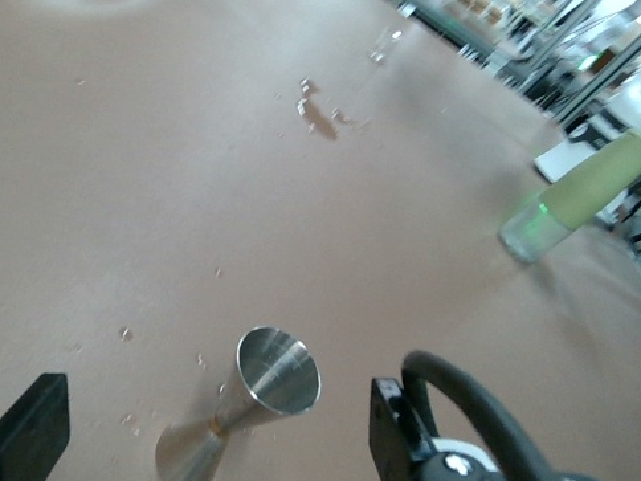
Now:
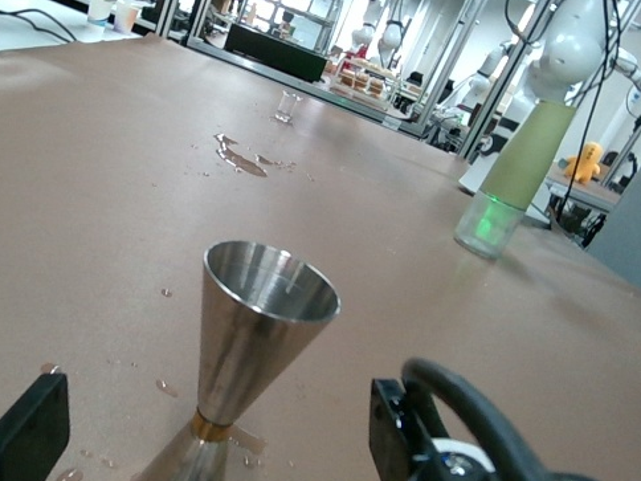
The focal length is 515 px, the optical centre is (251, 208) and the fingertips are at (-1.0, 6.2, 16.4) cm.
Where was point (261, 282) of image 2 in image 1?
[277, 359]
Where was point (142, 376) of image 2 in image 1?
[185, 347]
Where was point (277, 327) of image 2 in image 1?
[267, 411]
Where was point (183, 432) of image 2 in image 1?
[203, 422]
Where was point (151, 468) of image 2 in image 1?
[179, 429]
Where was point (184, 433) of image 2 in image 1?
[203, 423]
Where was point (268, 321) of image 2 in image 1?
[261, 406]
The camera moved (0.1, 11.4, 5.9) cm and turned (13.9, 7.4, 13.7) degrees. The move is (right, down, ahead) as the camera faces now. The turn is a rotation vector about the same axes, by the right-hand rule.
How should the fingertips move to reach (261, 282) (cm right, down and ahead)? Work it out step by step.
Same point in image 1: (277, 359)
Lens distortion: small
Without the rotation = (277, 359) rotated by (-13.9, -7.4, -13.7) degrees = (265, 503)
Disparity in y = 503 - 282 = 221 px
Pixels from centre = 503 - 208 = 295 px
Depth = (focal length · move down - pixels from centre · move ahead) / disparity = (515 · 11.4 - 295 · 5.9) / 221 = (5871 - 1740.5) / 221 = 4130.5 / 221 = 18.7 cm
Right of the camera = (x - centre x) · depth / focal length = (261 - 251) · 18.7 / 515 = 0.4 cm
Down from the camera = (y - centre y) · depth / focal length = (282 - 208) · 18.7 / 515 = 2.7 cm
Offset = (right, down, depth) - fingertips = (0.4, 2.7, 18.7) - (-1.0, 6.2, 16.4) = (1.4, -3.5, 2.3) cm
Between the fingers? no
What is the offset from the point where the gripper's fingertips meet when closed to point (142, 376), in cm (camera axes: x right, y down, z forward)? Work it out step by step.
Same point in image 1: (185, 347)
Lens distortion: small
Without the rotation = (185, 347) rotated by (-13.9, -7.4, -13.7) degrees = (161, 520)
Disparity in y = 520 - 376 = 144 px
Pixels from centre = 520 - 208 = 312 px
Depth = (focal length · move down - pixels from centre · move ahead) / disparity = (515 · 11.4 - 312 · 5.9) / 144 = (5871 - 1840.8) / 144 = 4030.2 / 144 = 28.0 cm
Right of the camera = (x - centre x) · depth / focal length = (142 - 251) · 28.0 / 515 = -5.9 cm
Down from the camera = (y - centre y) · depth / focal length = (376 - 208) · 28.0 / 515 = 9.1 cm
Offset = (right, down, depth) - fingertips = (-5.9, 9.1, 28.0) - (-1.0, 6.2, 16.4) = (-4.9, 2.9, 11.6) cm
Between the fingers? no
